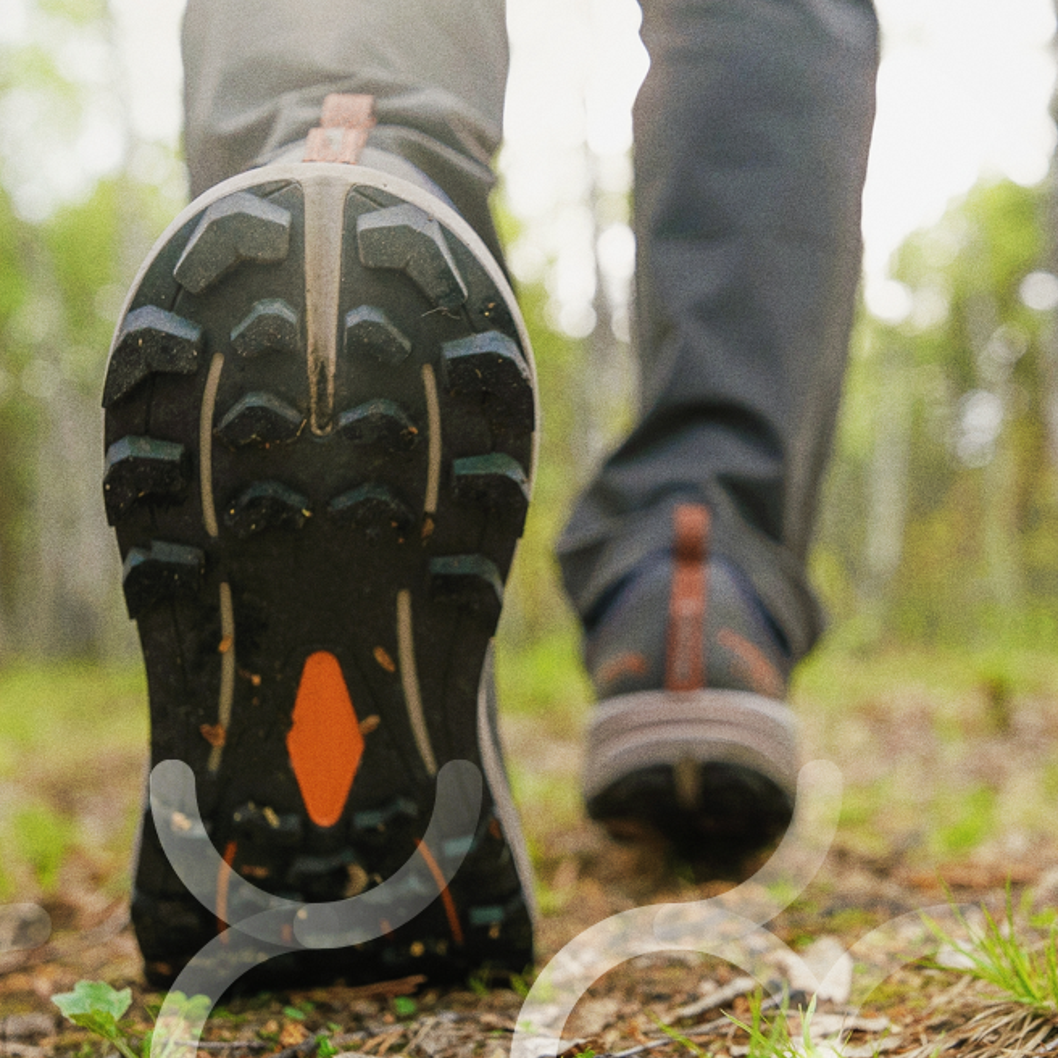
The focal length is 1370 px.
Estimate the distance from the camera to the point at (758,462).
21.5 inches

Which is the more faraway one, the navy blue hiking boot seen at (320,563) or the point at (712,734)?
the point at (712,734)

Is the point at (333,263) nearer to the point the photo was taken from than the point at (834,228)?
yes

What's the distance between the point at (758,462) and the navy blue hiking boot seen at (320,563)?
8.6 inches

